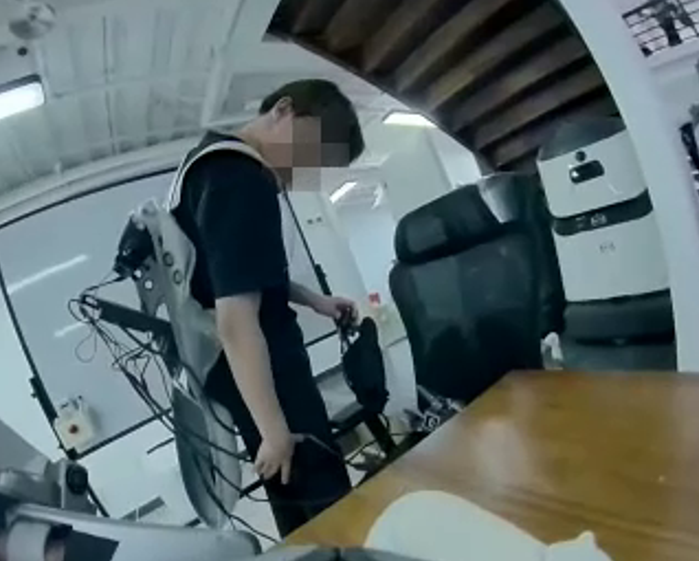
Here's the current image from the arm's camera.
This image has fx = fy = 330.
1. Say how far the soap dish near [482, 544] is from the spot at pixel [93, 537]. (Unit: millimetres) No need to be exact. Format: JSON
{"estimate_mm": 201}
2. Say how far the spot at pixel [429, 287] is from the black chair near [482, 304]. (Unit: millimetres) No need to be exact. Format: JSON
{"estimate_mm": 191}
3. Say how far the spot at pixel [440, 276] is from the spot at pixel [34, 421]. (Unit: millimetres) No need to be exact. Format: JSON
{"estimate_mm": 2949}
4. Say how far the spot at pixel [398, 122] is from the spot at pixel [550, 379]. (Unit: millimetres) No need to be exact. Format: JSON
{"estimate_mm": 3713}
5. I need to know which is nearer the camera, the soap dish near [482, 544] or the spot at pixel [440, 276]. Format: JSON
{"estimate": "soap dish near [482, 544]"}
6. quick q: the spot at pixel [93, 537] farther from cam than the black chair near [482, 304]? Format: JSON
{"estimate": false}
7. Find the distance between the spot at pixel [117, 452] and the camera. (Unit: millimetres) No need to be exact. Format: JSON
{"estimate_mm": 1883}
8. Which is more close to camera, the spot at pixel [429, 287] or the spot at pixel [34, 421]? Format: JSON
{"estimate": "spot at pixel [429, 287]"}
